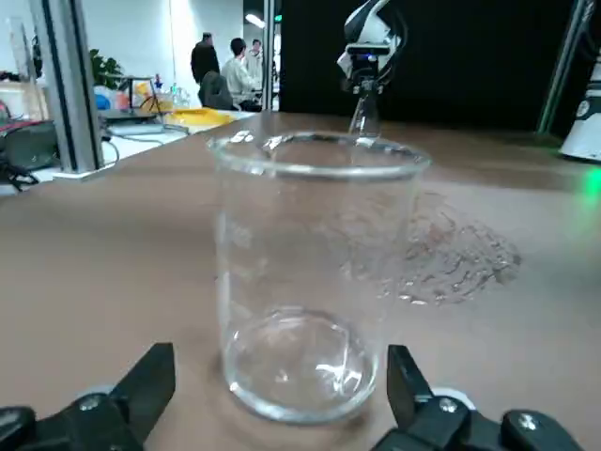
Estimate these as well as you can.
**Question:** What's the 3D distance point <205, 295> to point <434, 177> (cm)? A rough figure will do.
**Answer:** Close to 50 cm.

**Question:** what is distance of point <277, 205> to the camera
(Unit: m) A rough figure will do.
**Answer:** 0.15 m or so.

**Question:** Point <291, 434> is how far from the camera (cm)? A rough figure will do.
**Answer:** It's 16 cm away.

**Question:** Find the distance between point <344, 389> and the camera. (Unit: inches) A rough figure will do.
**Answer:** Around 7 in.

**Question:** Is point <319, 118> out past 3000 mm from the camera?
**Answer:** no

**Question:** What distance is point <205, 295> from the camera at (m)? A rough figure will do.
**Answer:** I'd estimate 0.26 m.

